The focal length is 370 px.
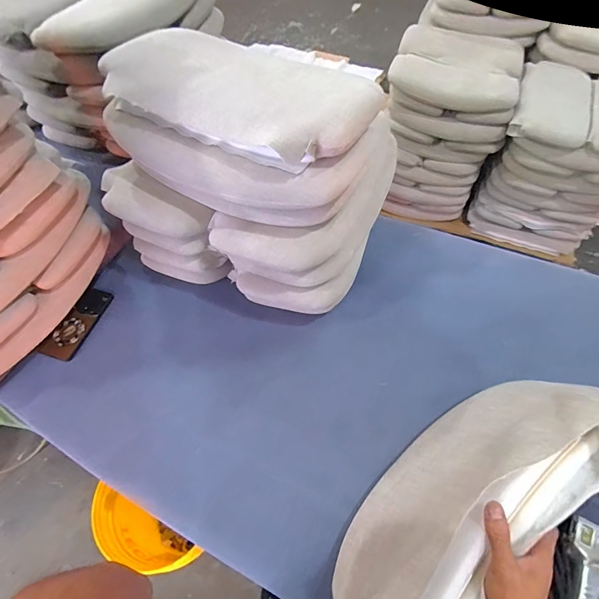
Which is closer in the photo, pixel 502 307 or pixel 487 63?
pixel 502 307

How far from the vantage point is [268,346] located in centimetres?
72.4

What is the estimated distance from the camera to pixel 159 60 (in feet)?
1.896

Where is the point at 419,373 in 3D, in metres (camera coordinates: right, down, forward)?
(0.224, 0.137, 0.693)

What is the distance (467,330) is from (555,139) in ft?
2.864

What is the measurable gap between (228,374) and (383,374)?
0.964 ft

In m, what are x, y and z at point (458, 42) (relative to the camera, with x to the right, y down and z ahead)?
(0.630, -1.018, 1.471)

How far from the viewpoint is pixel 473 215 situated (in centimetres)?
164.7

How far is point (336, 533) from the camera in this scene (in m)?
0.574

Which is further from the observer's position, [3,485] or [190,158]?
[3,485]

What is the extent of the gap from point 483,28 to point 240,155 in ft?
4.968

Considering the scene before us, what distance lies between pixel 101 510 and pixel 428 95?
165.0 centimetres

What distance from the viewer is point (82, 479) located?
1.406 meters

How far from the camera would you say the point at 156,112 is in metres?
0.553

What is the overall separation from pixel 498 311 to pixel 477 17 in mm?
1350

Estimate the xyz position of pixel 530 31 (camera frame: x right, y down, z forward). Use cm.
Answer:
(89.6, -104.0, 144.0)

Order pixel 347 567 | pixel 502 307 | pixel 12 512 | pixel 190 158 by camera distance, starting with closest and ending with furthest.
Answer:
pixel 347 567 < pixel 190 158 < pixel 502 307 < pixel 12 512

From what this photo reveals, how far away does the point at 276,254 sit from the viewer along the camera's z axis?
0.584m

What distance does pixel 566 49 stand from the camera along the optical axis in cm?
139.5

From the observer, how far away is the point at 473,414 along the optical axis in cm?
58.1

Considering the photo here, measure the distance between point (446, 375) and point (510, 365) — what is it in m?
0.123

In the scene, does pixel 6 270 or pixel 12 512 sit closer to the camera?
pixel 6 270

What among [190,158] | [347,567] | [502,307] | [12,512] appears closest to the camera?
[347,567]
